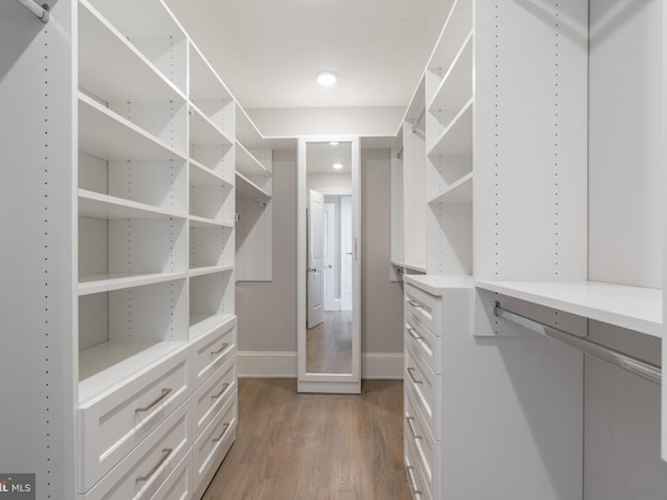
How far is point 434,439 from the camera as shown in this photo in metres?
1.31

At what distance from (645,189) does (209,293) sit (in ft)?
7.30

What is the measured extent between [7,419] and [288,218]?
2.88 meters

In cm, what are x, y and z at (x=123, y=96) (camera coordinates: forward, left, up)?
(161, 92, 68)

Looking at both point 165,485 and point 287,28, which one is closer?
point 165,485

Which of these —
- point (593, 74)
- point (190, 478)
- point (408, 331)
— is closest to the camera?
point (593, 74)

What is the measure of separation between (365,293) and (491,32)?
2.70 meters

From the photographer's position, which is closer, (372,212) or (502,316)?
(502,316)

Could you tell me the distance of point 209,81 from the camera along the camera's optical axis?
2130 mm

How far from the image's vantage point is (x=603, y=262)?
1.19 m

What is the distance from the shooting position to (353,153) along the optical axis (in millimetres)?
3252

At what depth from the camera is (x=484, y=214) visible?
4.15 feet

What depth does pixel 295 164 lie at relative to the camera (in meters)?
3.73

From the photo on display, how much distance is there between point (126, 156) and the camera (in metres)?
1.61

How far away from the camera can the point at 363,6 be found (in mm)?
2156

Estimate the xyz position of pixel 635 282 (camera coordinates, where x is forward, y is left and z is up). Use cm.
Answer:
(106, -87, -9)

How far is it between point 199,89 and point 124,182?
34.8 inches

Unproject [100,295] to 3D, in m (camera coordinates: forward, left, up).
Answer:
(1.62, 1.04, -0.20)

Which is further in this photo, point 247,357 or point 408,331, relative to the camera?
point 247,357

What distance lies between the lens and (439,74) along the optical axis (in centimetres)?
208

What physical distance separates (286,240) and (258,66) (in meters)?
1.60

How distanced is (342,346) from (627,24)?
2.80 metres

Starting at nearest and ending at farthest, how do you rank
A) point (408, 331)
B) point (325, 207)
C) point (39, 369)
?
point (39, 369) → point (408, 331) → point (325, 207)
